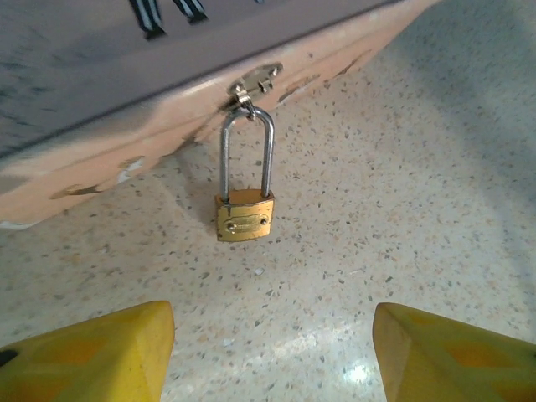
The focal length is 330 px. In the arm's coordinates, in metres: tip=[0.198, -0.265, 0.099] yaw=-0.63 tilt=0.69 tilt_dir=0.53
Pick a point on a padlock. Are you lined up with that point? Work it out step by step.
Padlock: pixel (244, 219)
Where the gripper would land, going straight down: (221, 286)
Error right in the picture ~ 0.008 m
Error up in the picture ~ 0.035 m
Picture right, in the arm's axes = (cos(yaw), sin(yaw)) = (cos(-0.63), sin(-0.63)) = (0.808, -0.589)
Picture up, in the arm's axes = (-sin(yaw), cos(yaw)) = (0.589, 0.808)
Move = error right * picture right + error up * picture up = 0.008 * (0.808, -0.589) + 0.035 * (0.589, 0.808) = (0.027, 0.024) m
Goal = tip + move = (0.198, -0.265) + (0.027, 0.024) = (0.225, -0.241) m
Length of the move = sqrt(0.027**2 + 0.024**2) = 0.036 m
Lined up (within 0.02 m)? 0.036 >= 0.02, so no
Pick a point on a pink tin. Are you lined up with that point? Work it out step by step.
Pink tin: pixel (126, 126)
Where the gripper would land, going straight down: (221, 286)
Error right in the picture ~ -0.043 m
Error up in the picture ~ 0.058 m
Picture right, in the arm's axes = (cos(yaw), sin(yaw)) = (cos(-0.63), sin(-0.63)) = (0.808, -0.589)
Picture up, in the arm's axes = (-sin(yaw), cos(yaw)) = (0.589, 0.808)
Move = error right * picture right + error up * picture up = -0.043 * (0.808, -0.589) + 0.058 * (0.589, 0.808) = (-0.001, 0.072) m
Goal = tip + move = (0.198, -0.265) + (-0.001, 0.072) = (0.197, -0.193) m
Length of the move = sqrt((-0.001)**2 + 0.072**2) = 0.072 m
Lined up (within 0.02 m)? 0.072 >= 0.02, so no
